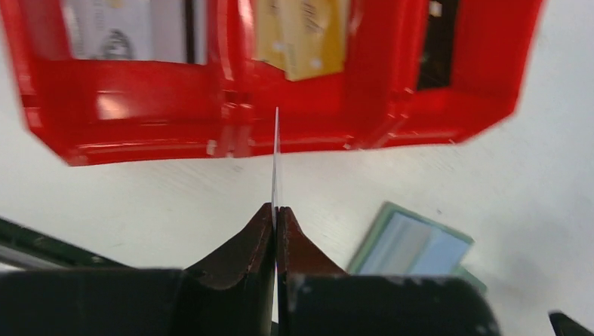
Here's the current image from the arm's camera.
Prompt: Between the surface at (504, 53) and the white card @ (114, 24), what's closest to the camera?
Response: white card @ (114, 24)

Prompt: Between the dark card @ (435, 43) and the surface at (482, 179), what's closest to the camera?
Response: dark card @ (435, 43)

Prompt: Between the tan-yellow card @ (303, 32) and the surface at (280, 218), what's closest to the camera?
Response: surface at (280, 218)

